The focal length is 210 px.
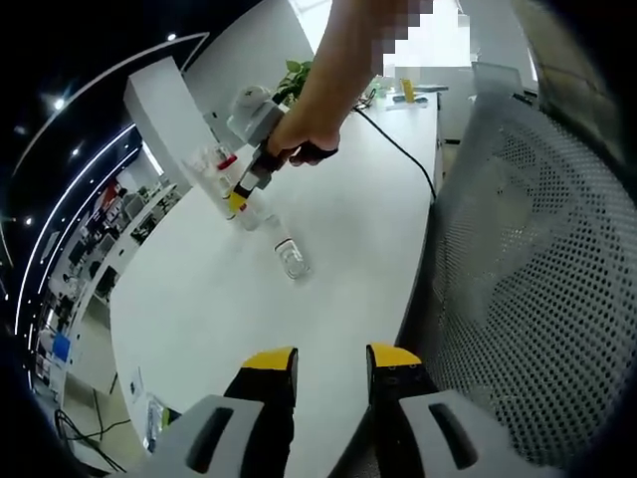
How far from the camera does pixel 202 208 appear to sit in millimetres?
599

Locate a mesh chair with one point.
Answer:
(537,279)

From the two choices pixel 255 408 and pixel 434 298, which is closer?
pixel 255 408

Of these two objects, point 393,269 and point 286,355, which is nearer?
point 286,355

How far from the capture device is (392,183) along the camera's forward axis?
0.320m

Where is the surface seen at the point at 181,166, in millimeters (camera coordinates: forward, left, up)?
(2023, 1858, 1076)

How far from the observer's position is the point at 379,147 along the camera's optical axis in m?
0.436

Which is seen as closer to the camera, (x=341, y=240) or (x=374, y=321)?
(x=374, y=321)

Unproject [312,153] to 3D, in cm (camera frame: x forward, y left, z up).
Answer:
(28.0, 2.4, 14.1)

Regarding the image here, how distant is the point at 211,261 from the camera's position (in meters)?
0.357

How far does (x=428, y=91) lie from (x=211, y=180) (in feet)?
4.206

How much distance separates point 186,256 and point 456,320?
0.519 metres

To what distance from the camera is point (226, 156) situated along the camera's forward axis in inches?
13.09

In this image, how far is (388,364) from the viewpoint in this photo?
0.087m

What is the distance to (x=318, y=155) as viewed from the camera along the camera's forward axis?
0.282 metres

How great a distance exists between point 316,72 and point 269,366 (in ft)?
0.863

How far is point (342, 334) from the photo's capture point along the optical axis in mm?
188

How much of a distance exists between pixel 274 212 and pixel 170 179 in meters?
2.962
